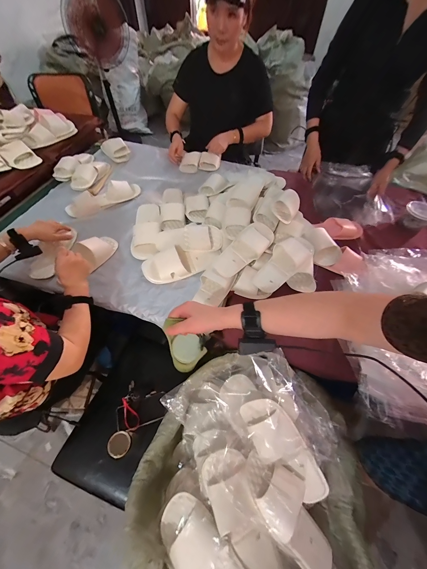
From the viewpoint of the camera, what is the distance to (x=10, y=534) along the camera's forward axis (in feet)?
3.002

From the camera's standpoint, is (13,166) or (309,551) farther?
(13,166)

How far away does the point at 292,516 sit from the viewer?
0.424 m

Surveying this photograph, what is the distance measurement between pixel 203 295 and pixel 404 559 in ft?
4.437

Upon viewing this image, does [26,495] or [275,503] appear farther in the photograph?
[26,495]

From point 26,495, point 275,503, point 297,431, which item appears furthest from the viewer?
point 26,495

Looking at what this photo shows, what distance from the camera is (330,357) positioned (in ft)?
2.162

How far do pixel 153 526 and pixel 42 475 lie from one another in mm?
928

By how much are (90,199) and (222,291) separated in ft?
2.324

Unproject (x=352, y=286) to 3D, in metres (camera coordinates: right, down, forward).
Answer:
(0.447, 0.008, 0.730)

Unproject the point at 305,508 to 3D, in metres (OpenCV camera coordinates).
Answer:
(0.200, 0.489, 0.497)

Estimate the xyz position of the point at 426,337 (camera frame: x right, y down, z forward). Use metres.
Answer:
(0.244, 0.061, 0.262)

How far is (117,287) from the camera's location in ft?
2.496

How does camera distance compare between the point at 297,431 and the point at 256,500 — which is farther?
the point at 297,431

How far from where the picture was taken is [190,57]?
1.145 m

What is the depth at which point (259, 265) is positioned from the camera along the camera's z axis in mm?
777

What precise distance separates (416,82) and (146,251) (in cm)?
127.9

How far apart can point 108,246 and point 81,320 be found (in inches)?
13.46

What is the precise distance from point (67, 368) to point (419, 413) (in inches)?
33.02

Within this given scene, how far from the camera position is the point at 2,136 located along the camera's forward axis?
0.972 meters

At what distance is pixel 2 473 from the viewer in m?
1.029

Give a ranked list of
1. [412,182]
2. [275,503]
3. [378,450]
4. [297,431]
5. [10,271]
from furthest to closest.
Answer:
[412,182]
[10,271]
[378,450]
[297,431]
[275,503]

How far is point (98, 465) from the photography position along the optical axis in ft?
2.259
